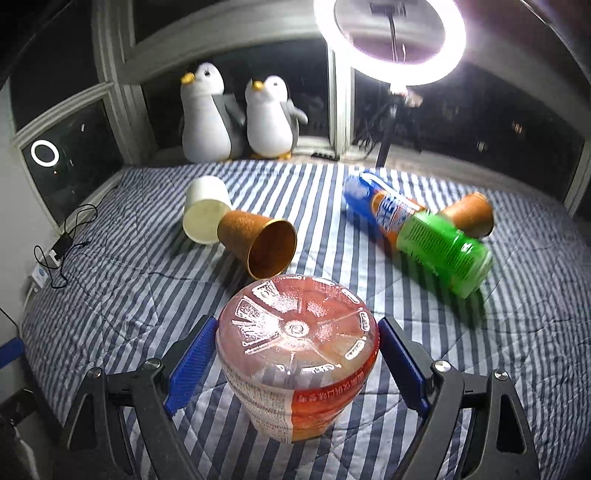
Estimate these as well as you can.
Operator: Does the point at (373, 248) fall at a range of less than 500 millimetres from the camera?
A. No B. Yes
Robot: B
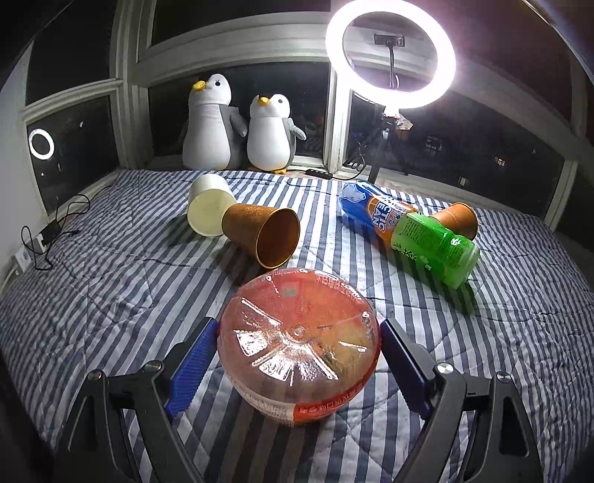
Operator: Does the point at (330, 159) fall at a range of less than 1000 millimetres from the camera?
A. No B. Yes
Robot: B
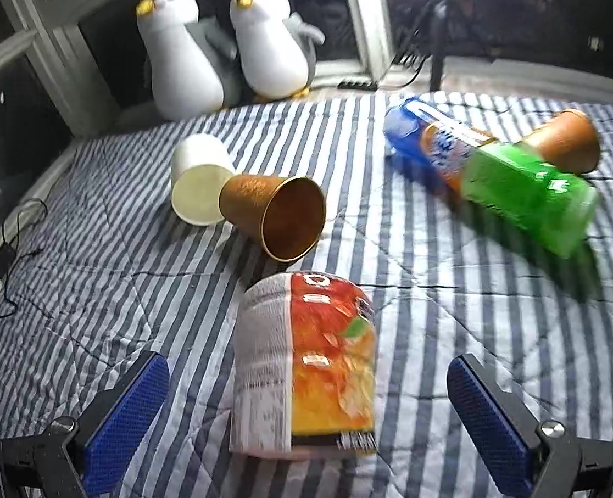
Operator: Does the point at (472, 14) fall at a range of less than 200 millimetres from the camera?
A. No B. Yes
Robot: A
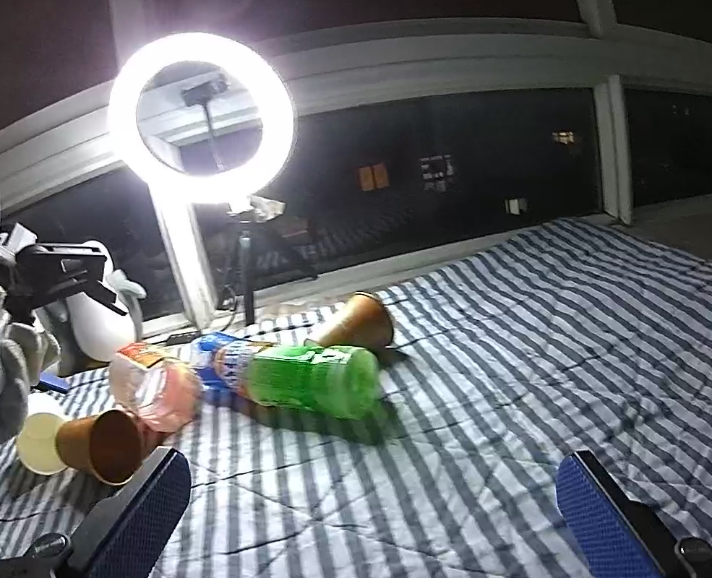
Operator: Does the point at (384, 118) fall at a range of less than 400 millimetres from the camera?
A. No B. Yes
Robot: A
